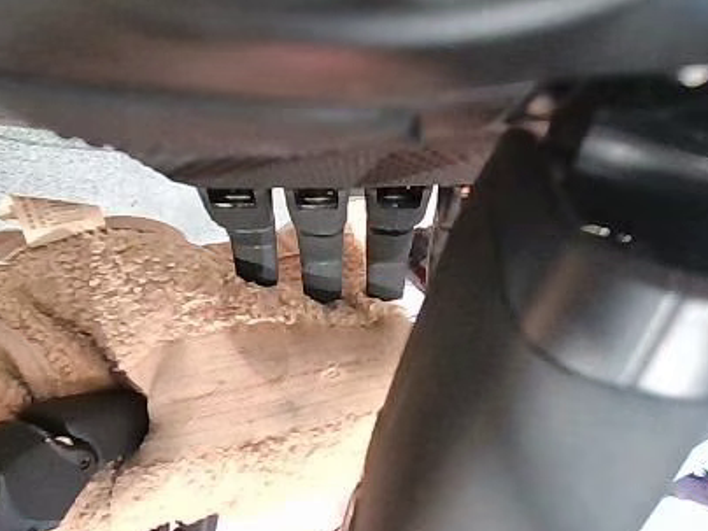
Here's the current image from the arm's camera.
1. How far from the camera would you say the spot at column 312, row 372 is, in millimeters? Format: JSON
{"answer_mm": 149}
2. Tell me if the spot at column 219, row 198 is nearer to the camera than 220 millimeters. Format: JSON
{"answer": true}
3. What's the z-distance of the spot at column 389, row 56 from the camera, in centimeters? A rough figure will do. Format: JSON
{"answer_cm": 5}
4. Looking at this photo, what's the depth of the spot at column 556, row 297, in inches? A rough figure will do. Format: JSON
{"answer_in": 2}
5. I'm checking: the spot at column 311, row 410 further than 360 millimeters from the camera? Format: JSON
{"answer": false}
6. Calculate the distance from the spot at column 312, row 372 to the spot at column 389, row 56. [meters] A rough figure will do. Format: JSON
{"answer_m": 0.11}
